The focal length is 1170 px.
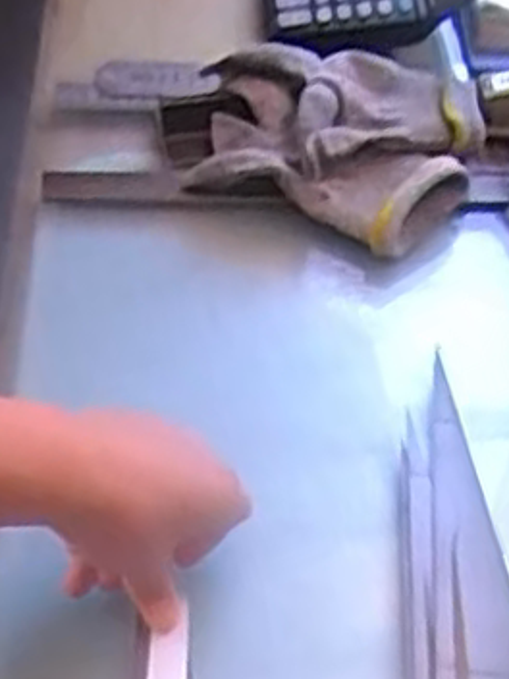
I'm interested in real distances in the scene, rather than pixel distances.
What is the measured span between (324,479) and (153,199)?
239 mm

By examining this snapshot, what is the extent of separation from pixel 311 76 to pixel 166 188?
117 mm

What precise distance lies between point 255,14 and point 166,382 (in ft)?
1.271

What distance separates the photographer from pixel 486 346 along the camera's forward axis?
2.263ft

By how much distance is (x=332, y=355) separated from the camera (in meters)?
0.677

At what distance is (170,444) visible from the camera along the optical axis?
1.616ft

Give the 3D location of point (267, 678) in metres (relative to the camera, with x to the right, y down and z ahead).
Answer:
(0.006, 0.160, 0.542)

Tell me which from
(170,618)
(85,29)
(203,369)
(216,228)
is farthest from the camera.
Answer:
(85,29)

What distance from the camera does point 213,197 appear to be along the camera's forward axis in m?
0.761

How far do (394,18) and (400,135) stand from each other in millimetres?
173

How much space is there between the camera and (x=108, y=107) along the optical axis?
83.2 cm

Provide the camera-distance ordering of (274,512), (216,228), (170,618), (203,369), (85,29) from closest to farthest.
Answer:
(170,618), (274,512), (203,369), (216,228), (85,29)

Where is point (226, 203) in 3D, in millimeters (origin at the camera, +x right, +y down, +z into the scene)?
(-18, -84, 759)

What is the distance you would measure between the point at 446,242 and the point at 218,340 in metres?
0.172

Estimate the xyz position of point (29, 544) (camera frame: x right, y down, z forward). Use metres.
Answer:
(-0.108, 0.098, 0.553)

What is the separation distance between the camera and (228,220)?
0.754 meters

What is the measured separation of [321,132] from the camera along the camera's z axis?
0.746 metres

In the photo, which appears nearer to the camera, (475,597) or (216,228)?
(475,597)

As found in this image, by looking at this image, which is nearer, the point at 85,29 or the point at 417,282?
the point at 417,282

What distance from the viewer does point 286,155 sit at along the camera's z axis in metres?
0.752

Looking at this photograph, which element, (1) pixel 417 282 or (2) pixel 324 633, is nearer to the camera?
(2) pixel 324 633

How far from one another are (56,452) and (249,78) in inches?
16.99

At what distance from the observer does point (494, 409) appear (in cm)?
65.1
